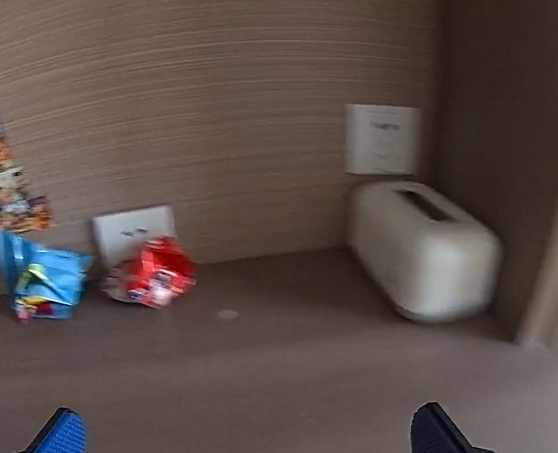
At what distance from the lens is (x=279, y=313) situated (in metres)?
0.398

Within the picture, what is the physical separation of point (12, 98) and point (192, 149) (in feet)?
0.696

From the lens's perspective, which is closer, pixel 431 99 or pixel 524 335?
pixel 524 335

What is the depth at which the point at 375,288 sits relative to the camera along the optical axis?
1.433 feet

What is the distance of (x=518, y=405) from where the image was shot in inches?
10.85

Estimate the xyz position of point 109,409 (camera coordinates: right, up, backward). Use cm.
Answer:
(-13.6, -14.3, -28.0)

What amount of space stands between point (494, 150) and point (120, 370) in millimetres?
418

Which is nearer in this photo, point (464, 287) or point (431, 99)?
point (464, 287)

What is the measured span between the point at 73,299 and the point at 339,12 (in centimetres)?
42.7

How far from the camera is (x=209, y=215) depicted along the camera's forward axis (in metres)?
0.465

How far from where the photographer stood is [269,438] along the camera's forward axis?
260 millimetres

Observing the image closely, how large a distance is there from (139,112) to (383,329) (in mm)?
332

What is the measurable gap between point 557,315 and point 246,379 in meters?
0.474

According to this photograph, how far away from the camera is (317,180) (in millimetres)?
476

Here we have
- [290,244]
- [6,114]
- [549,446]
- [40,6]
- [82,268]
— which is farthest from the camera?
[290,244]

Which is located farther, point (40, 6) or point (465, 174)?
point (465, 174)

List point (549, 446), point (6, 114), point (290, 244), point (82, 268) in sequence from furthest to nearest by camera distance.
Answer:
point (290, 244) > point (82, 268) > point (6, 114) > point (549, 446)

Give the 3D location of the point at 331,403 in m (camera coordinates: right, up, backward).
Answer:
(0.042, -0.136, -0.291)

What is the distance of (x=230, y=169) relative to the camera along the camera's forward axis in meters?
0.449

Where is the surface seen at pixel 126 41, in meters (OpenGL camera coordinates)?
(-0.149, 0.198, -0.366)

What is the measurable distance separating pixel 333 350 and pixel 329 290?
0.095 meters

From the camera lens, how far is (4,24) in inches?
12.50

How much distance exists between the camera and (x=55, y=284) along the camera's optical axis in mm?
376
